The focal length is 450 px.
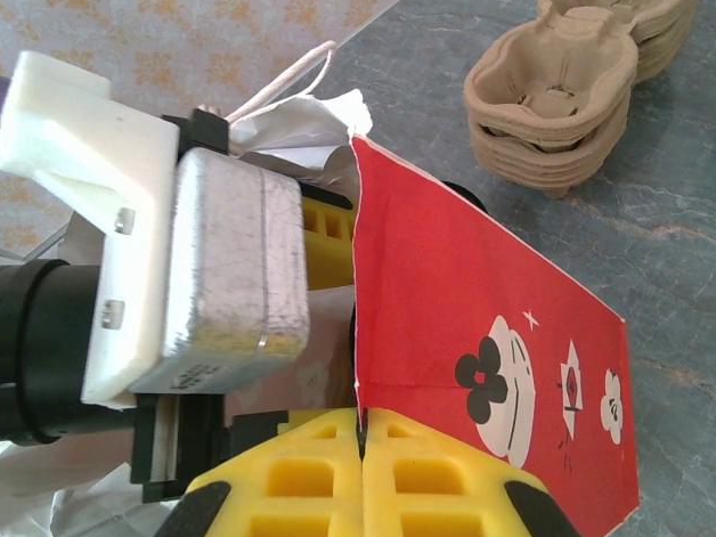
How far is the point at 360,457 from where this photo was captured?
0.233 ft

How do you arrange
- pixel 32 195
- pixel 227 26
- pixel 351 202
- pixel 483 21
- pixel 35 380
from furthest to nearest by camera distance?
pixel 32 195 → pixel 227 26 → pixel 483 21 → pixel 351 202 → pixel 35 380

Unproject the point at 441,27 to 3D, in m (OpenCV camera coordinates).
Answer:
(0.102, -0.293, 0.535)

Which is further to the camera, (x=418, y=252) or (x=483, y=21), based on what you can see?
(x=483, y=21)

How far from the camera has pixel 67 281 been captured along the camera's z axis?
0.456ft

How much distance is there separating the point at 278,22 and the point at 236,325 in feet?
2.179

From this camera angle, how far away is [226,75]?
0.655 metres

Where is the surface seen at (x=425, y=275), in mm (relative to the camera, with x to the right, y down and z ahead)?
(17, 2, 112)

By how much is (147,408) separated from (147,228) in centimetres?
5.3

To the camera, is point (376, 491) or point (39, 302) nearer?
point (376, 491)

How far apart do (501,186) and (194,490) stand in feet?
1.330

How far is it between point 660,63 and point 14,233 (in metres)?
0.864

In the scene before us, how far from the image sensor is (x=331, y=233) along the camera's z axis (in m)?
0.183

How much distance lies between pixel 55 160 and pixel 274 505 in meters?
0.075

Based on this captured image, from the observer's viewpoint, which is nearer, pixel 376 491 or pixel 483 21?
pixel 376 491

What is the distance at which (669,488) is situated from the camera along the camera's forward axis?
0.932 ft

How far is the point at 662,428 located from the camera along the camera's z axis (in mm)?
297

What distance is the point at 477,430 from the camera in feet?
0.390

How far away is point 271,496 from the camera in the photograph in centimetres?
6.8

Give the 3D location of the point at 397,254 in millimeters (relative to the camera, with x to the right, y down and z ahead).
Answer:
(9, -3, 104)

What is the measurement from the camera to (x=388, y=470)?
0.067 meters

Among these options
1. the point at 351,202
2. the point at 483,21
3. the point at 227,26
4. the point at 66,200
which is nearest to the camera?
the point at 66,200

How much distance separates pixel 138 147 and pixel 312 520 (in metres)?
0.073
